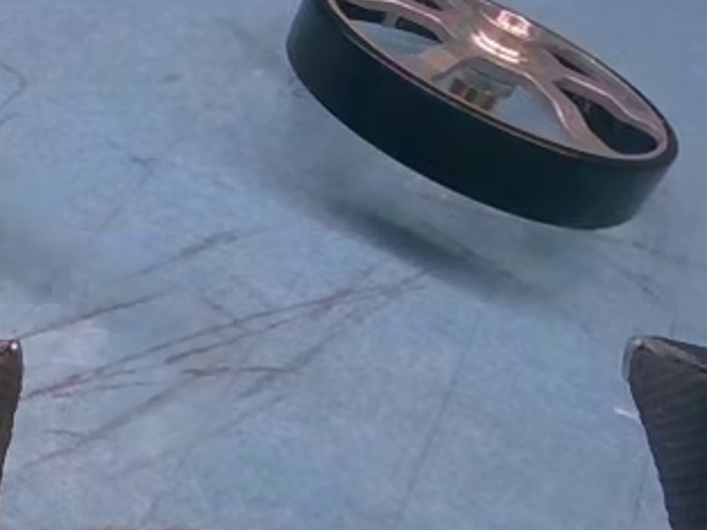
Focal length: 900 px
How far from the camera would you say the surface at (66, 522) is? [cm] Approximately 13.6 centimetres.
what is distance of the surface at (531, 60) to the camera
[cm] The camera is 20.7 centimetres from the surface at (531, 60).
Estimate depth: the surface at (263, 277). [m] Roughly 0.181 metres.
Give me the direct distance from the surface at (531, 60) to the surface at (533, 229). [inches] They're about 1.5 inches apart.
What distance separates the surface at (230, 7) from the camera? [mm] Close to 236 millimetres.
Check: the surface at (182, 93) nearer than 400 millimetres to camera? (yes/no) Yes.
